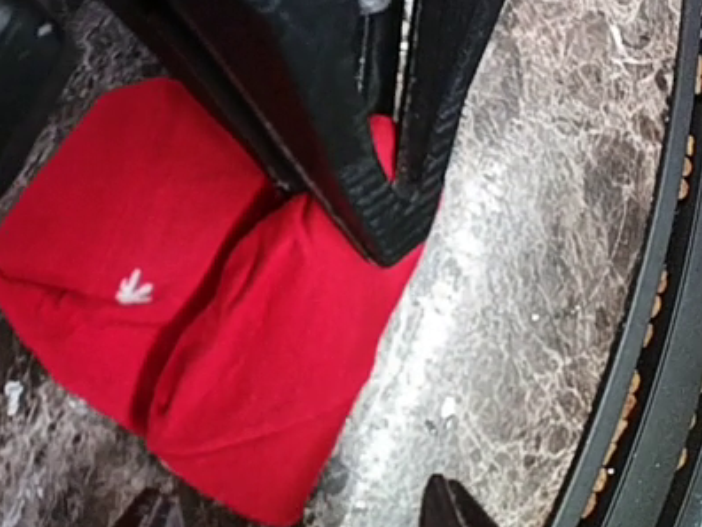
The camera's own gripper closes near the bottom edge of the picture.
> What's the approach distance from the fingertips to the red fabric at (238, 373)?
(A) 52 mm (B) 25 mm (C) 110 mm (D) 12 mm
B
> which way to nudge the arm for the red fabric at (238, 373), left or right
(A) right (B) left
B
